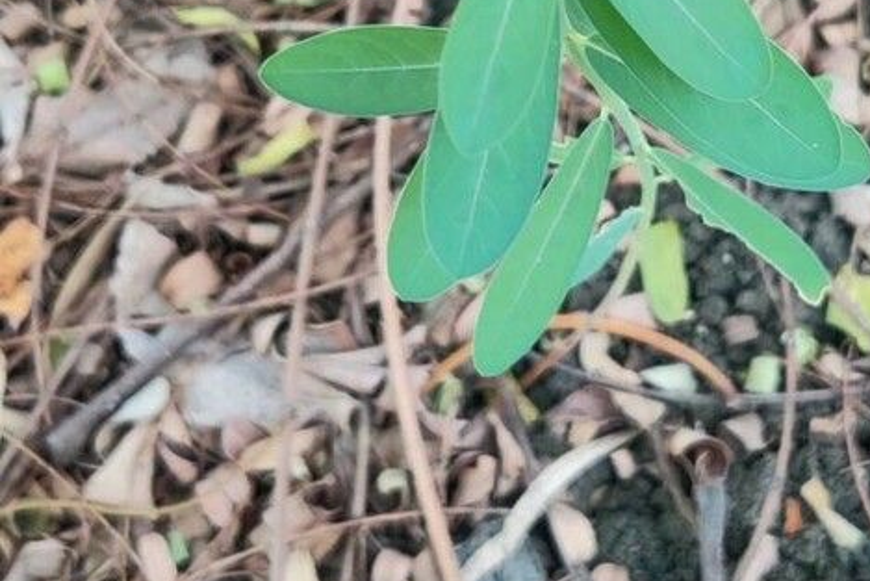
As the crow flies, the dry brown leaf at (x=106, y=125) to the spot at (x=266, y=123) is 3 centimeters.
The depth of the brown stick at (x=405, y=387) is 37 centimeters.
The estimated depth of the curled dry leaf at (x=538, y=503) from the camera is 36 centimeters.
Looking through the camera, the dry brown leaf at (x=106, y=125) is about 39 centimeters away.
